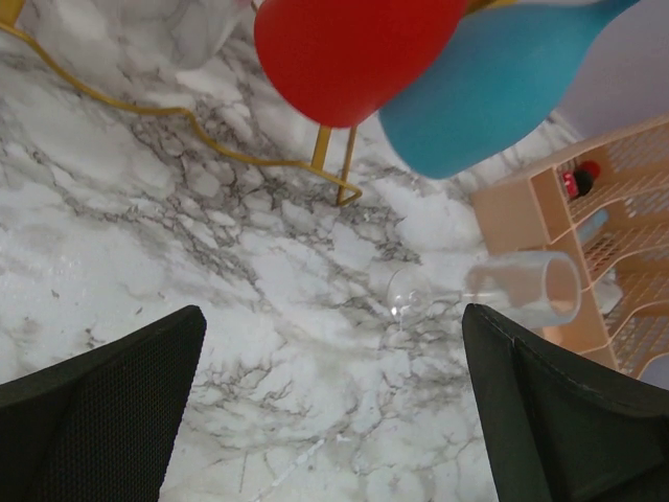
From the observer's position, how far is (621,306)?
68.2 cm

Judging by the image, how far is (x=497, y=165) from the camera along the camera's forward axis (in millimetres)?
632

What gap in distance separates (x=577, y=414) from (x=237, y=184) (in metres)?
0.366

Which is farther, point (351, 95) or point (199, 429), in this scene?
point (199, 429)

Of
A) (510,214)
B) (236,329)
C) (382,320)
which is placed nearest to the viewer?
(236,329)

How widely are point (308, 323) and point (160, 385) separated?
314 mm

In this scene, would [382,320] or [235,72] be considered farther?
[382,320]

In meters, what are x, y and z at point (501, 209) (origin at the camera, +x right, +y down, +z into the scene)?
(0.208, -0.051, 0.556)

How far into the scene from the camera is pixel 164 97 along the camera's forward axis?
380 millimetres

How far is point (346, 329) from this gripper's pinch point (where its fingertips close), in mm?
307

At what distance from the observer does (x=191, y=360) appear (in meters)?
0.136

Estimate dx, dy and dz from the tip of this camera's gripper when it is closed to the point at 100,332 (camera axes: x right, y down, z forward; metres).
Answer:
(-0.167, 0.038, 0.182)

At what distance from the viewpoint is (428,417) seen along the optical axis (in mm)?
494

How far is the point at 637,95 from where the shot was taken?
681 millimetres

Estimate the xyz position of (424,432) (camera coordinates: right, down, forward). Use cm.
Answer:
(9.9, 19.9, 48.8)

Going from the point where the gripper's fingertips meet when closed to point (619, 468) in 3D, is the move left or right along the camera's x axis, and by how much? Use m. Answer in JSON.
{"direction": "right", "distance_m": 0.041}

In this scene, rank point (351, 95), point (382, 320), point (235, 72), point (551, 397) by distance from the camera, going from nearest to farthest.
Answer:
point (551, 397) < point (351, 95) < point (235, 72) < point (382, 320)

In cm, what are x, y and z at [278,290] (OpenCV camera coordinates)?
(-5.0, 3.6, 41.4)

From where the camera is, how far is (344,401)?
0.436m

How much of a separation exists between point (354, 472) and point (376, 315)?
0.154 metres

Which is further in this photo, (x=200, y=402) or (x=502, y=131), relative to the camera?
(x=200, y=402)

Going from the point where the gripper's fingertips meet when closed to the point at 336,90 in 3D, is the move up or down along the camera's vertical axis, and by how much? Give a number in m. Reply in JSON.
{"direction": "up", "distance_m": 0.100}

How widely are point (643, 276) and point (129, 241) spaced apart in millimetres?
784

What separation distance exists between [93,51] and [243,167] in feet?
0.463

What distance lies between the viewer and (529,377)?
9.2 centimetres

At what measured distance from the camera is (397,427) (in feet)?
1.537

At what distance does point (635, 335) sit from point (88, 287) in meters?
0.756
